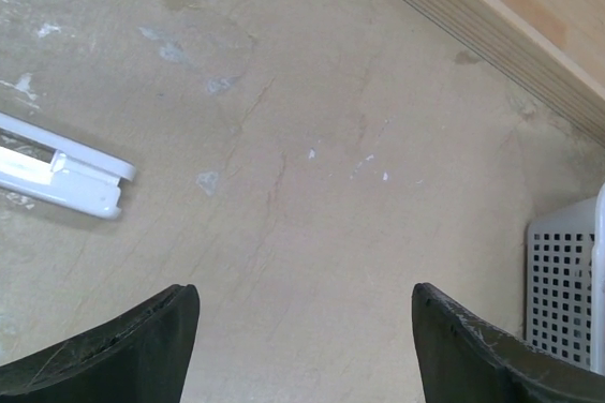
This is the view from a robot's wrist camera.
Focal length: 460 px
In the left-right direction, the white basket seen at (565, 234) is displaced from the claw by 0.22 m to the right.
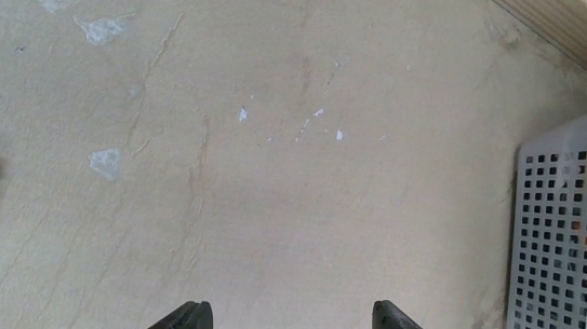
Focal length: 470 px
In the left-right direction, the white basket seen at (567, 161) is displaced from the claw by 0.20 m to the right.
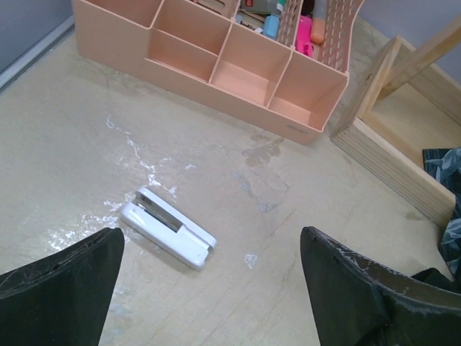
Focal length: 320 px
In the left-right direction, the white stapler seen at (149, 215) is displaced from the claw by 0.07 m to the left.
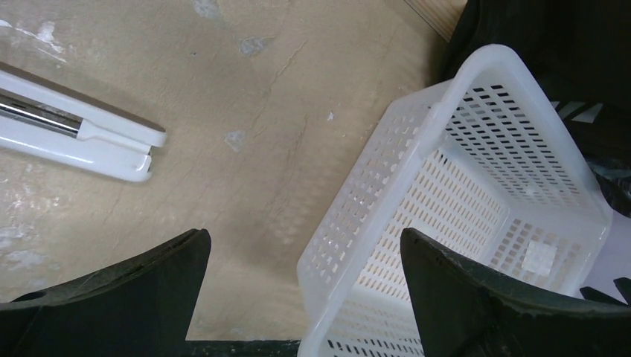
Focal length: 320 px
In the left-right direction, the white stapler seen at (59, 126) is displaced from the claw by 0.13 m to the left.
